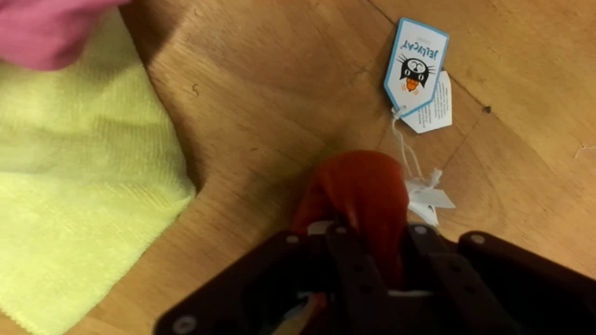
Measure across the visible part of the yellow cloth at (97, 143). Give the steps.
Physical size ~ 13.6 cm
Endpoints: (97, 27), (97, 303)
Size in the image = 303 - 27 = 276 px
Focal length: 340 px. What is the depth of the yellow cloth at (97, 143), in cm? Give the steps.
Depth = focal length * physical size / size in the image = 340 * 13.6 / 276 = 16.8 cm
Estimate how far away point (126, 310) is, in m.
0.193
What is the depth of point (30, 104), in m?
0.133
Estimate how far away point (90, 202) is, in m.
0.164
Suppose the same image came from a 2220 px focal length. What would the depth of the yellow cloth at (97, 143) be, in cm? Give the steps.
Depth = focal length * physical size / size in the image = 2220 * 13.6 / 276 = 109.4 cm
